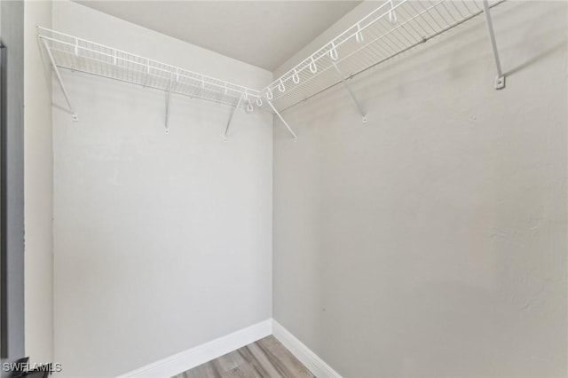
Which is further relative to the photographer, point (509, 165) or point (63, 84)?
point (63, 84)

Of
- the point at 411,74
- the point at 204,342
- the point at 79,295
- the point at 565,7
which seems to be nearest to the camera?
the point at 565,7

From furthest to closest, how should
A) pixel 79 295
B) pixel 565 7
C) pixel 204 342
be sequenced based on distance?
pixel 204 342 → pixel 79 295 → pixel 565 7

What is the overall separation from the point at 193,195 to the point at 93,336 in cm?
100

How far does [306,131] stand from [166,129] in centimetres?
98

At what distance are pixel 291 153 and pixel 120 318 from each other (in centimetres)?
159

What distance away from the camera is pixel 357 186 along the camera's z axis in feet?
4.36

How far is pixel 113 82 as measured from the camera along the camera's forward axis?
139cm

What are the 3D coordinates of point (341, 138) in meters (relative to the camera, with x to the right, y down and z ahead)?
(0.36, -0.31, 1.42)

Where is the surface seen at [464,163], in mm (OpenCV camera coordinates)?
(718, -100, 910)

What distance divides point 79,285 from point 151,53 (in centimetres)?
149

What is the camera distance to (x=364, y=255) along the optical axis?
4.27 ft

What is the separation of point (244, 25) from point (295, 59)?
47 cm

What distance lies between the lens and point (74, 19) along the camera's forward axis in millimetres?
1283

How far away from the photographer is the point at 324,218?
61.0 inches

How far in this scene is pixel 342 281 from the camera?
1.43m

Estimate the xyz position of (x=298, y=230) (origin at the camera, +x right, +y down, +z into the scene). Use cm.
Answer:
(11, 32, 177)

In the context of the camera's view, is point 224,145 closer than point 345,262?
No

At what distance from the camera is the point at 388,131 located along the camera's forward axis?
1172 mm

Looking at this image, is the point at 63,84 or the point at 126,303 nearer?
the point at 63,84

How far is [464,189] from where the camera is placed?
913 millimetres

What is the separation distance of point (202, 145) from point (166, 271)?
3.03ft

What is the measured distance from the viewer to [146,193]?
59.0 inches
